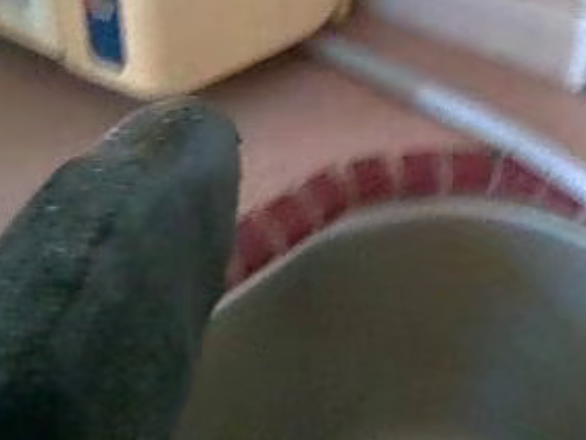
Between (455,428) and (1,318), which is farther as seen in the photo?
(455,428)

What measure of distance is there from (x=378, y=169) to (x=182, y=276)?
0.229m

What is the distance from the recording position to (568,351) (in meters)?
0.304

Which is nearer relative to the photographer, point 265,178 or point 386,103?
point 265,178

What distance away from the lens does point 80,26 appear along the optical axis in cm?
29.7

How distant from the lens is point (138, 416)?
7.4cm

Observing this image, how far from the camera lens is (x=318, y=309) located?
30.6 centimetres

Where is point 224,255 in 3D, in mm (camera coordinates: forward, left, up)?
(96, 7, -4)

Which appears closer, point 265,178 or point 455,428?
point 265,178

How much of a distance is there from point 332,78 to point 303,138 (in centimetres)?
4.8

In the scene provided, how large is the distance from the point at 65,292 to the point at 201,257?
2.2cm

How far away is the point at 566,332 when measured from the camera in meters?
0.300

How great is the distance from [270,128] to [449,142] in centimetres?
7.0

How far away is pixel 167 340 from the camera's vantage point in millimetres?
78

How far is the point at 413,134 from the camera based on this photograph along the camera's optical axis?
0.321m

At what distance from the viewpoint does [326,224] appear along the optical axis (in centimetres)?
29.5

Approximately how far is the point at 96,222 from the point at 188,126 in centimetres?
2.3

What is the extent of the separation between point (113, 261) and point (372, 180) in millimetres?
238

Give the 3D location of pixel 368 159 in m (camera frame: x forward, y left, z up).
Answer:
(0.309, -0.028, 0.023)

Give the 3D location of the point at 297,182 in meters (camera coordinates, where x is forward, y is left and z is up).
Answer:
(0.300, -0.002, 0.014)

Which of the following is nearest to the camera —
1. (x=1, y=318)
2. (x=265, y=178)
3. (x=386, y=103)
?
(x=1, y=318)

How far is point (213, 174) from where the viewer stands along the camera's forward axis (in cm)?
9.2

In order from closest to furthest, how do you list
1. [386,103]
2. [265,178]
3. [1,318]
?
1. [1,318]
2. [265,178]
3. [386,103]
